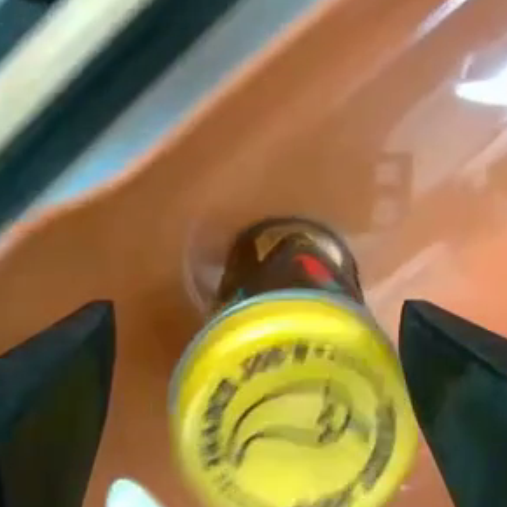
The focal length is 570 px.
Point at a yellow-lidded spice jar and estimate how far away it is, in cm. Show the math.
Position in the image: (294, 409)
Endpoints: (170, 424), (391, 341)
Size in pixels = √((391 − 170)² + (424 − 341)²) = 236 px
Physical size ≈ 4.3 cm
Depth = focal length × physical size / size in pixels = 570 × 4.3 / 236 = 10.4 cm
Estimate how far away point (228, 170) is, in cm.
20.9
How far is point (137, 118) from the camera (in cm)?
20.3
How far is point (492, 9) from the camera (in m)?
0.189
